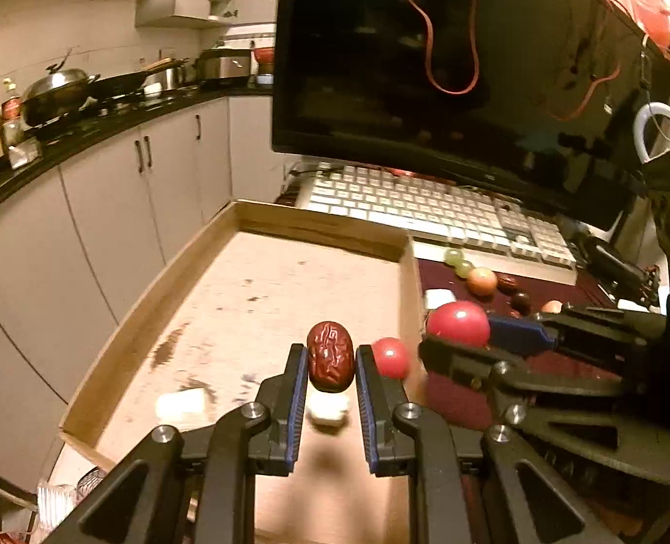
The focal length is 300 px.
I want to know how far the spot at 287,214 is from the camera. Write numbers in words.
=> Thirty-three centimetres.
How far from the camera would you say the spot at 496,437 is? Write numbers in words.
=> Six centimetres.
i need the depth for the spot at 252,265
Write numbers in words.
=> Thirty centimetres.
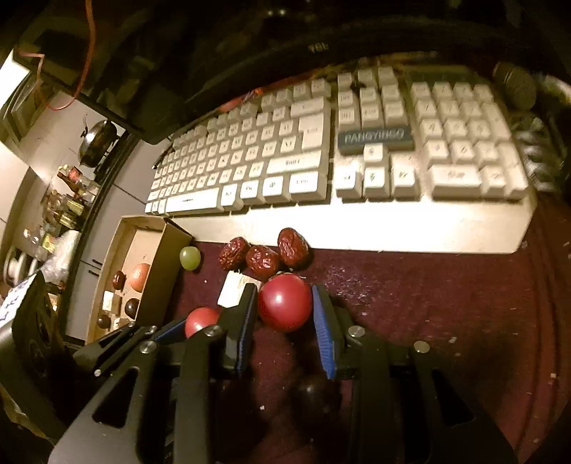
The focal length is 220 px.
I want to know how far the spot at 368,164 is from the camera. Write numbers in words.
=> Thirteen centimetres.
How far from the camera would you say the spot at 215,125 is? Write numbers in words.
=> Twenty-three centimetres.
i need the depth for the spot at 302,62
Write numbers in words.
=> Seventeen centimetres.
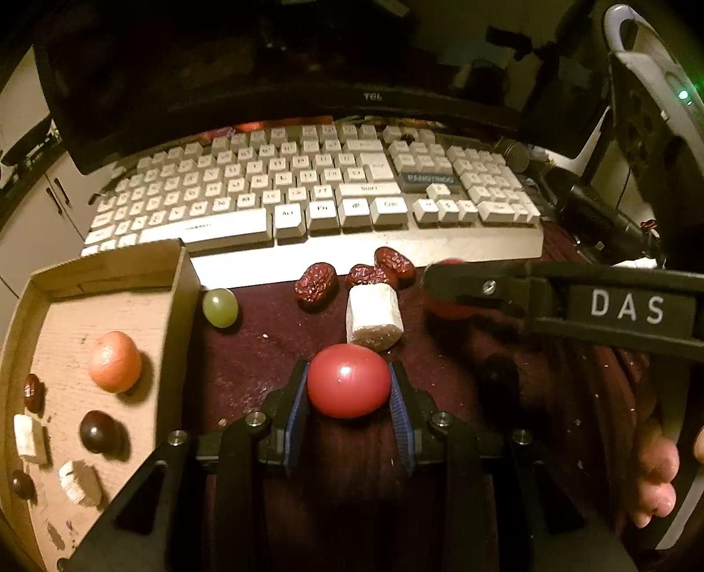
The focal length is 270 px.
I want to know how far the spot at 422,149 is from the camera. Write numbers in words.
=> Twenty-two centimetres.
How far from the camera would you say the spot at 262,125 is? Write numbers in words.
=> Twenty-three centimetres.
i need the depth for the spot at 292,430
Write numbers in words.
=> Eight centimetres.
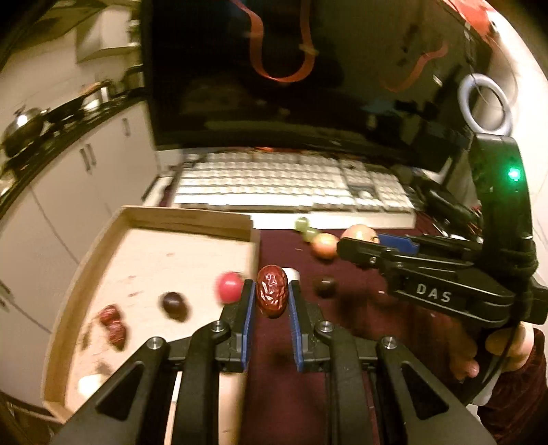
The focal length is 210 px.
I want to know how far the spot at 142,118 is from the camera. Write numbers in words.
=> One hundred fifteen centimetres.
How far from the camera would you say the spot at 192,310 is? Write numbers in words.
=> Twenty centimetres.
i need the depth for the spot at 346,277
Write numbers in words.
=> Twenty-five centimetres.
